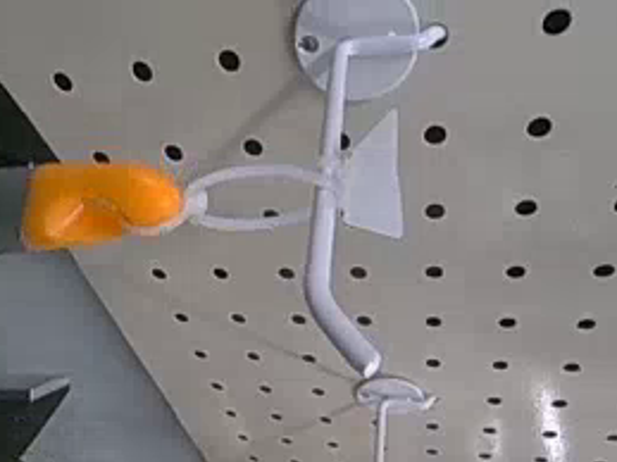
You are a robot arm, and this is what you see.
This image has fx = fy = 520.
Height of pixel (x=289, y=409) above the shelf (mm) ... 28
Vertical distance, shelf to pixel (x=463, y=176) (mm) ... 27
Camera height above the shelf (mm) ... 171
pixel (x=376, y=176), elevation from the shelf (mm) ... 88
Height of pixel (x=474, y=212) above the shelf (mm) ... 27
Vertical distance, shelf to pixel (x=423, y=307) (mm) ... 28
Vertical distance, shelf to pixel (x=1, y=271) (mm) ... 0
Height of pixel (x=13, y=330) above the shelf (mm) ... 0
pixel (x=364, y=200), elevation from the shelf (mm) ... 92
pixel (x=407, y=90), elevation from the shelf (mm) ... 27
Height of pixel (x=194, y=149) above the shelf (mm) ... 27
